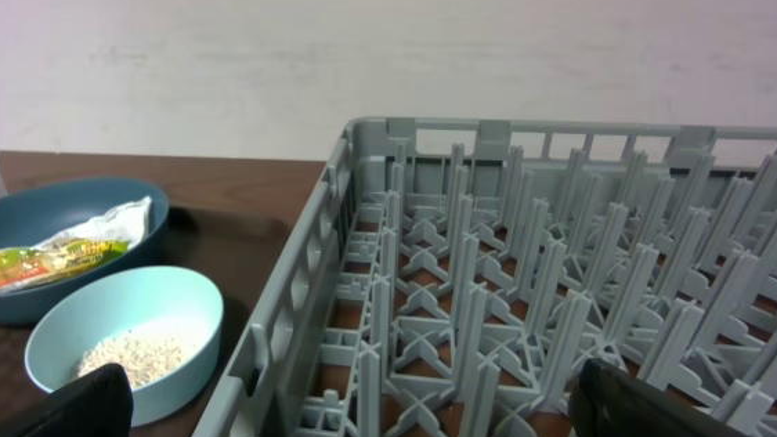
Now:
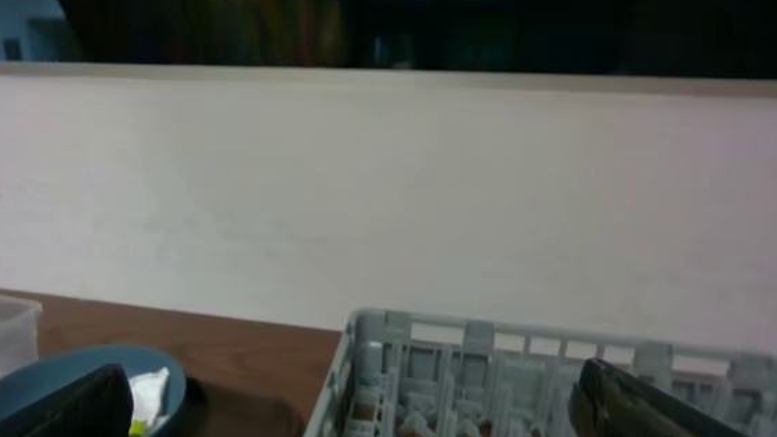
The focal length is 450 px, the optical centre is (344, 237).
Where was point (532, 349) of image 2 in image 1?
[553, 147]
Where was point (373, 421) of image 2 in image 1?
[378, 231]
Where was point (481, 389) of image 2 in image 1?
[495, 198]
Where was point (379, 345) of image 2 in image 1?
[381, 158]
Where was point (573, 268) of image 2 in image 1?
[600, 63]
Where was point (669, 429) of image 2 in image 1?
on the gripper
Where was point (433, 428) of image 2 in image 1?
[443, 234]
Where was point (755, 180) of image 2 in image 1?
out of view
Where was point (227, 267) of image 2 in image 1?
[207, 98]
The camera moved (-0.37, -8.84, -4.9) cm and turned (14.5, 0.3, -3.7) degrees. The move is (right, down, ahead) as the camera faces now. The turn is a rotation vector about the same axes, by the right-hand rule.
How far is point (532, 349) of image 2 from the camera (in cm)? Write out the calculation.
Match in image 1: (553, 147)
Lens distortion: small
With the camera's turn undone = (553, 147) rotated by (-14.5, -0.3, 3.7) degrees = (549, 275)
Disparity in y = 275 - 349 = -74 px
Pixels from centre = 275 - 237 = 38 px
Depth = (focal length · move down - pixels from centre · move ahead) / disparity = (450 · (-8.84) - 38 · (-4.9)) / (-74) = (-3978 - (-186.2)) / (-74) = -3791.8 / (-74) = 51.2 cm
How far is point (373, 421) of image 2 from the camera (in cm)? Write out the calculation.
Match in image 1: (378, 231)
Lens distortion: small
With the camera's turn undone = (378, 231) rotated by (-14.5, -0.3, 3.7) degrees = (373, 349)
Disparity in y = 349 - 421 = -72 px
Pixels from centre = 349 - 237 = 112 px
Depth = (focal length · move down - pixels from centre · move ahead) / disparity = (450 · (-8.84) - 112 · (-4.9)) / (-72) = (-3978 - (-548.8)) / (-72) = -3429.2 / (-72) = 47.6 cm
